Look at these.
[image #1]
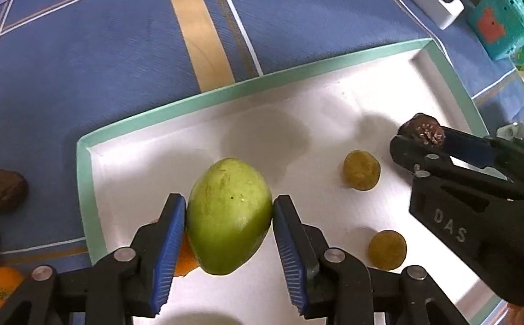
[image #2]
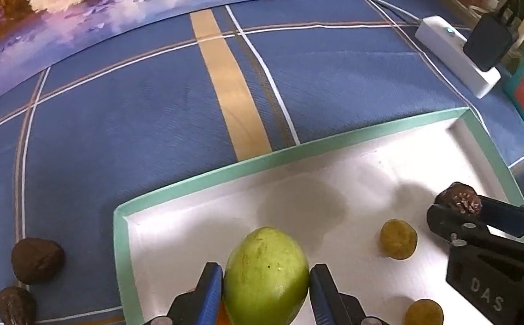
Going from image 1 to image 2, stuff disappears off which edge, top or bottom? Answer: Bottom.
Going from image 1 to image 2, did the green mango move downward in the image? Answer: Yes.
